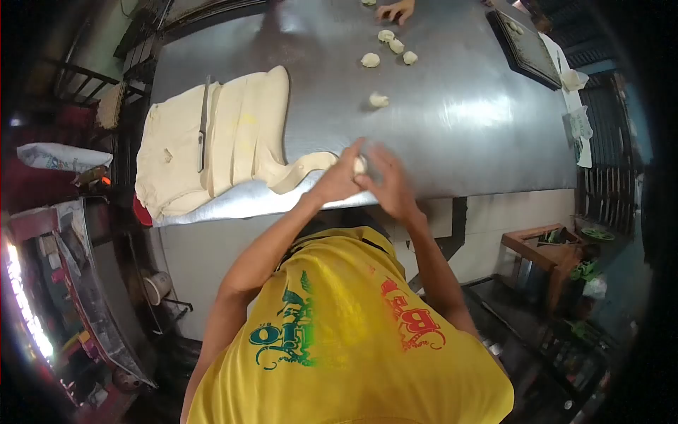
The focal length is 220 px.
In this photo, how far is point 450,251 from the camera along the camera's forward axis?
1.506 m

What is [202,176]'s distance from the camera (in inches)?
20.22

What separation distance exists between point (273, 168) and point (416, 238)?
368 mm

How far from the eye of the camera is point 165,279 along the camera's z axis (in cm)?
144.2

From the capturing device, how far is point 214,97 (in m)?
0.503

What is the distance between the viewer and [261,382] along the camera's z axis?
0.147 m

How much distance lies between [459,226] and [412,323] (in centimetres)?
157.8

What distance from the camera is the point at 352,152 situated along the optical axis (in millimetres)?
429

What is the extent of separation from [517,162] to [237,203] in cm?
97.9

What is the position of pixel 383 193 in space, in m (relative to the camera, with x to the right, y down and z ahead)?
(0.104, -0.039, 0.400)

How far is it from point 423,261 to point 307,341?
289mm

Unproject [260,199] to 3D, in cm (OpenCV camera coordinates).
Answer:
(-18.6, -4.0, 57.1)

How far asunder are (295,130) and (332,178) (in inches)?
8.73

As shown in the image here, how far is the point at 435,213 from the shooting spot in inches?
55.36

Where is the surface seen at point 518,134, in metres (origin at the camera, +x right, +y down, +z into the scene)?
(0.735, -0.310, 0.546)

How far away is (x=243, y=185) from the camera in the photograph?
55.9 cm

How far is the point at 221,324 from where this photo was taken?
25.6cm
